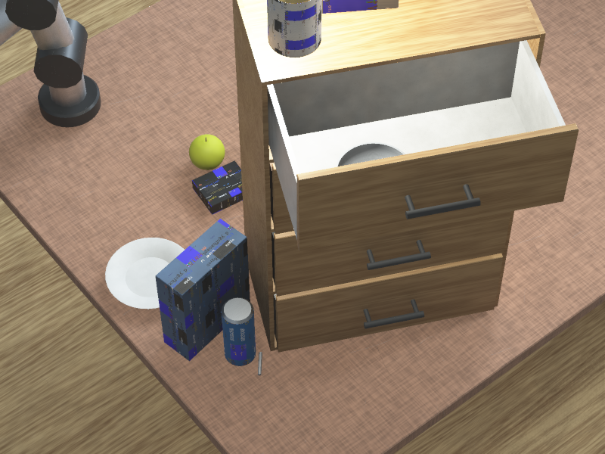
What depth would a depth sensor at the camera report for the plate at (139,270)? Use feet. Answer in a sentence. From where the picture was taken, the plate at (139,270) is about 8.7 ft away.
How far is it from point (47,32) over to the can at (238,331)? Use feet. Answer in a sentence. The real-world distance between point (47,32) and the can at (238,331) is approximately 2.2 ft.
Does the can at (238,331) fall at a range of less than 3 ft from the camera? No.
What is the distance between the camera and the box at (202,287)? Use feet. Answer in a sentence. From the lens, the box at (202,287) is about 8.0 ft away.
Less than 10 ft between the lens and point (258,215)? Yes.
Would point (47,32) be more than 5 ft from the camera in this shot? Yes.
